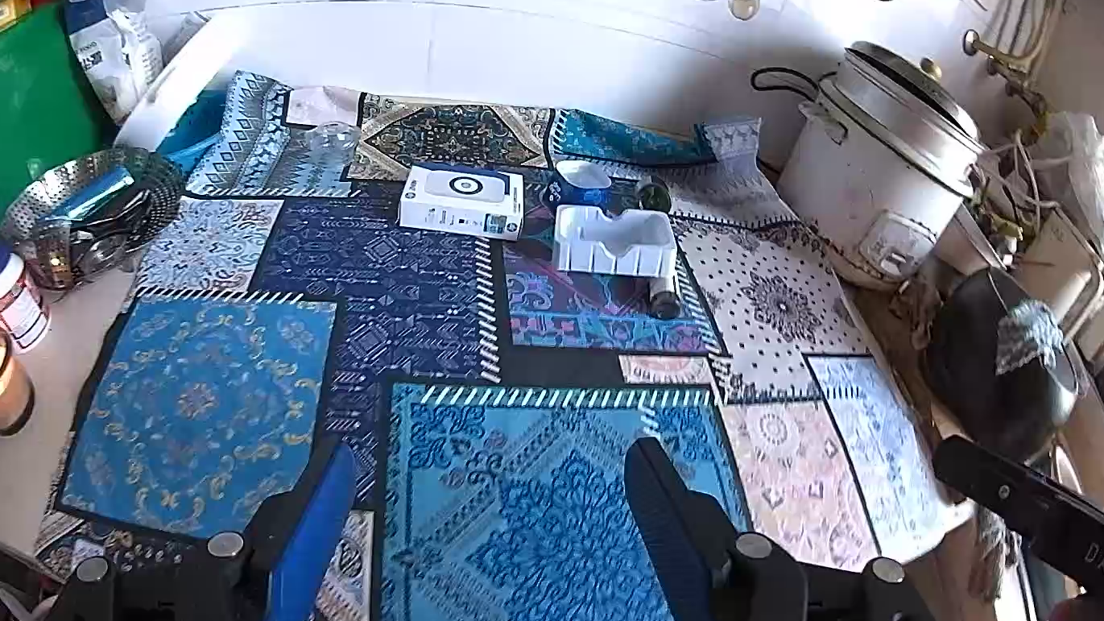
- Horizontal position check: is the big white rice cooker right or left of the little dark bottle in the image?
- Right
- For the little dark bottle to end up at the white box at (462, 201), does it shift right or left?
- Left
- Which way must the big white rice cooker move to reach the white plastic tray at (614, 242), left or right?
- Left
